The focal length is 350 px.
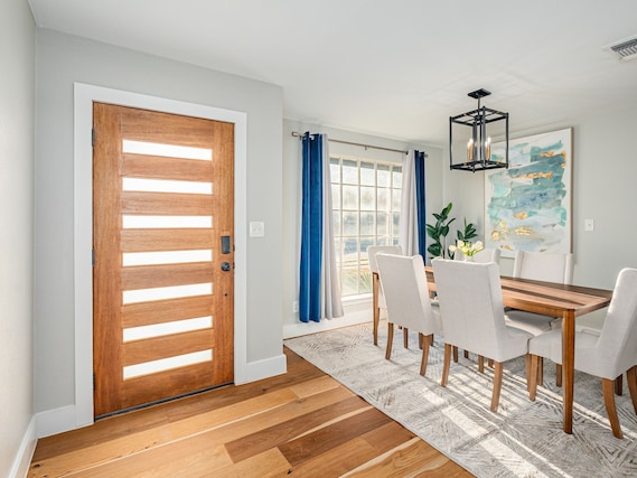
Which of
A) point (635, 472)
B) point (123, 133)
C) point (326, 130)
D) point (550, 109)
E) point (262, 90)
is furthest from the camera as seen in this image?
point (326, 130)

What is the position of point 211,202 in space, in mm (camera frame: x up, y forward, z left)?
(276, 2632, 801)

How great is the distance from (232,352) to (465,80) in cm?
284

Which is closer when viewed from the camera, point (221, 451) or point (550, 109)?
point (221, 451)

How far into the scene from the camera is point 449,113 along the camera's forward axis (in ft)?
12.0

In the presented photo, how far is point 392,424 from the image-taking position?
7.17ft

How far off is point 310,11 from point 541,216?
11.6ft

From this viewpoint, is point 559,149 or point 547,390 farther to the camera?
point 559,149

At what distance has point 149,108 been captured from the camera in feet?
7.82

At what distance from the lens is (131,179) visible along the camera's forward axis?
2.36m

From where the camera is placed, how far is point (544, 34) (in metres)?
2.08

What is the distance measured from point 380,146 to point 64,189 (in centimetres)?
352

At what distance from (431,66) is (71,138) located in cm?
246

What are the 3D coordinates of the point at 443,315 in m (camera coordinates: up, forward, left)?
(-0.56, 2.57, -0.93)

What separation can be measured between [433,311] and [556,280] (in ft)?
4.05

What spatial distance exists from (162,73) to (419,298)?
2515 mm

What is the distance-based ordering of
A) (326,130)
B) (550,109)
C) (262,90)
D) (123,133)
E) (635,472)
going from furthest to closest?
(326,130)
(550,109)
(262,90)
(123,133)
(635,472)

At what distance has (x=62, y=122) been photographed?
2131mm

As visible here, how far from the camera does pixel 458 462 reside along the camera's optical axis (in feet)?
5.96

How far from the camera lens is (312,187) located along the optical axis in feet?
12.9

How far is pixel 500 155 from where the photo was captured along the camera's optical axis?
173 inches

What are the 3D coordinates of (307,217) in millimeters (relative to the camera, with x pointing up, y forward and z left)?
(238, 3934, 122)

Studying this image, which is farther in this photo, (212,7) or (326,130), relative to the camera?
(326,130)
